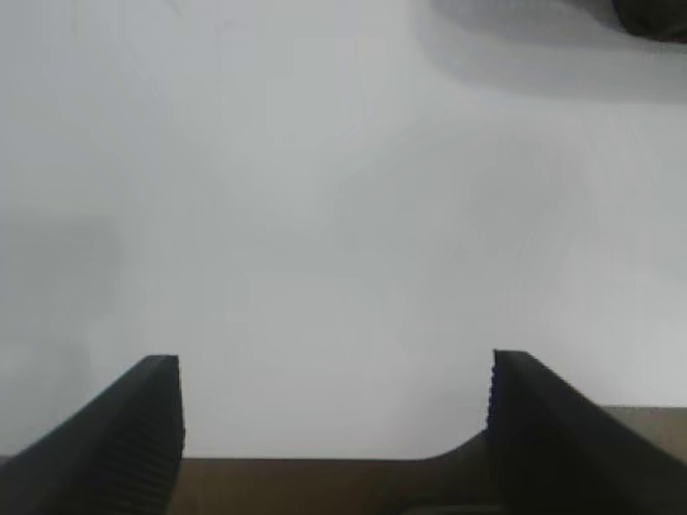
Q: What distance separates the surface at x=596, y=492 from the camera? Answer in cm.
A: 8.4 cm
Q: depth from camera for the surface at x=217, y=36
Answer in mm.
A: 332 mm
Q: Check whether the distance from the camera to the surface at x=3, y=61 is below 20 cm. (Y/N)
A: N
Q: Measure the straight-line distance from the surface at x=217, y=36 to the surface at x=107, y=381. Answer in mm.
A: 177 mm
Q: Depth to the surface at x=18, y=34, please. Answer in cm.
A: 32.7 cm
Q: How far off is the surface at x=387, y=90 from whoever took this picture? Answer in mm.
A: 330 mm
